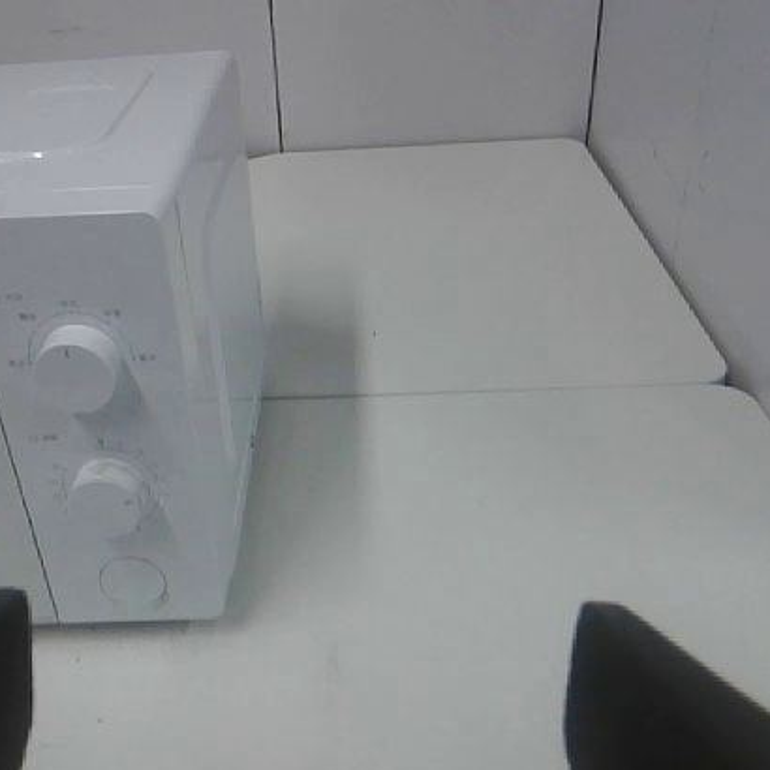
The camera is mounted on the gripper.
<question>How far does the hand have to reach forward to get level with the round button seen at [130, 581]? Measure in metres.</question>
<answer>0.332 m</answer>
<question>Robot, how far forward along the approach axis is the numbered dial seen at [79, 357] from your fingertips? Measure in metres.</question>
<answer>0.286 m</answer>
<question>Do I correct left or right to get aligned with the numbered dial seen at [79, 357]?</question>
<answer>Left</answer>
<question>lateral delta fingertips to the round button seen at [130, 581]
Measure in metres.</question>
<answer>Left 0.087 m</answer>
